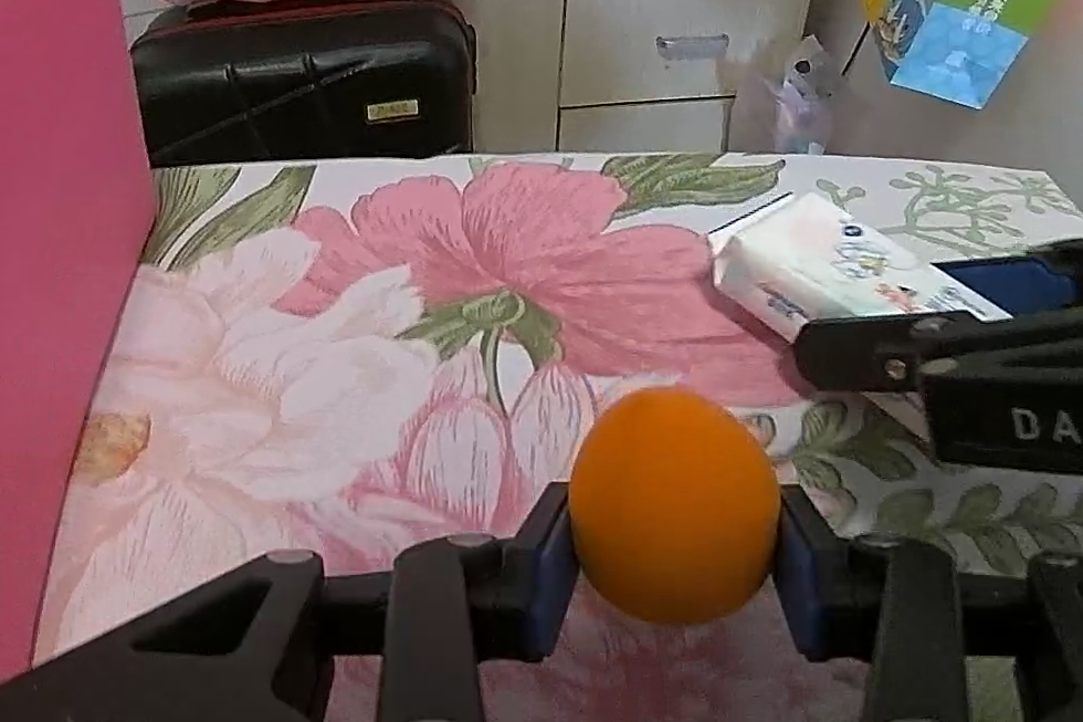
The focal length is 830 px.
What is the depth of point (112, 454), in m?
0.17
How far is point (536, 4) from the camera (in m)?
0.93
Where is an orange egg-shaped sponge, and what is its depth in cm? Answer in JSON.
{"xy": [672, 484], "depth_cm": 12.0}
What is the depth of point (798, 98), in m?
1.04
